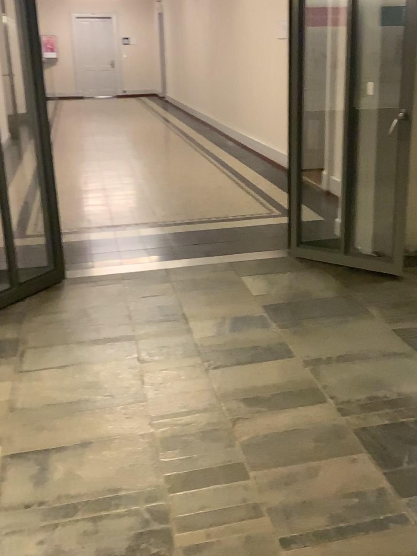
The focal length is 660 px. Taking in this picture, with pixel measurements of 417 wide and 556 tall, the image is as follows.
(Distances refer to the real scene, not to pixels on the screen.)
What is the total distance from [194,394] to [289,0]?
2.63 metres

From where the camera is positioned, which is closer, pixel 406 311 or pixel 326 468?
pixel 326 468

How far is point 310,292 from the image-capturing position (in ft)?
13.1

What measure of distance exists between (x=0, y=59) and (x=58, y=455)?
2.61 meters

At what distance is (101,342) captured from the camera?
11.3 feet

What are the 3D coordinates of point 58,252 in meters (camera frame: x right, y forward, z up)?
(-0.97, 4.30, 0.17)

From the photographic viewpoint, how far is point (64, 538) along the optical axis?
2.14 m

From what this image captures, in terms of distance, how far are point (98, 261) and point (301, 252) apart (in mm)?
1406

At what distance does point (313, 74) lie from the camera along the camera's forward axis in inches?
182

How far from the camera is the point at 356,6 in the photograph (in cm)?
400

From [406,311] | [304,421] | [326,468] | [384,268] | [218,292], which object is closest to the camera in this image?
[326,468]

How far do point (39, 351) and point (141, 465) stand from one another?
3.66ft

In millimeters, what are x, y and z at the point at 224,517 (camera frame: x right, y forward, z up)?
(54, 2197, -778)

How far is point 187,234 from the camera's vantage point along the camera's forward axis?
4963mm

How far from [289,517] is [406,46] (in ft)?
10.7

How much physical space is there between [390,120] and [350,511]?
2925 millimetres

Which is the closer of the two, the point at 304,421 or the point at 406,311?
the point at 304,421

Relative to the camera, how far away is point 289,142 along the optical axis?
4.32 m

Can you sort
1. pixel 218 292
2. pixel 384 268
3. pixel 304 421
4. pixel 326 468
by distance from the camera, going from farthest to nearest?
pixel 384 268, pixel 218 292, pixel 304 421, pixel 326 468

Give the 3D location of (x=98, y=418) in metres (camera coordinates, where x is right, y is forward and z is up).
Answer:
(-0.45, 2.78, -0.58)

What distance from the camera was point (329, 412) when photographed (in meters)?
2.75

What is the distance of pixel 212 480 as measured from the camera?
238cm

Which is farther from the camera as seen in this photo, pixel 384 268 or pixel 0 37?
pixel 384 268
